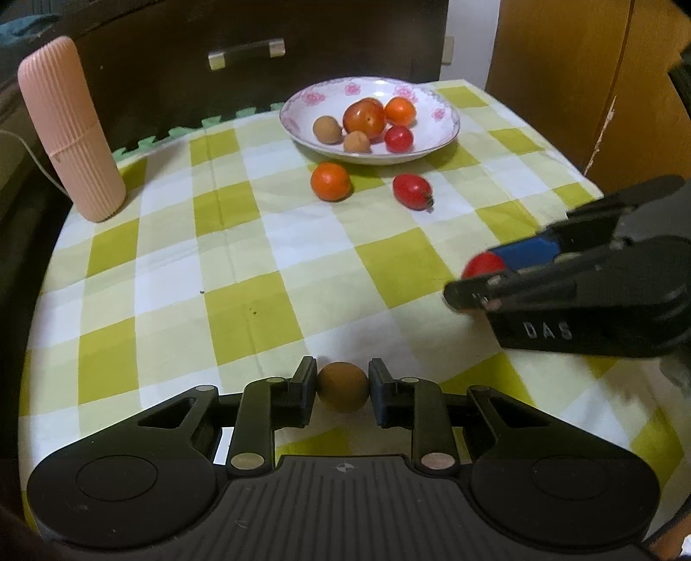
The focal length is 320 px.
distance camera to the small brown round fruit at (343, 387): 14 cm
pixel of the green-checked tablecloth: (242, 268)
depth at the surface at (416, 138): 31 cm
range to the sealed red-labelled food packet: can't see any sealed red-labelled food packet
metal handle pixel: (247, 52)
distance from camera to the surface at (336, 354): 19 cm
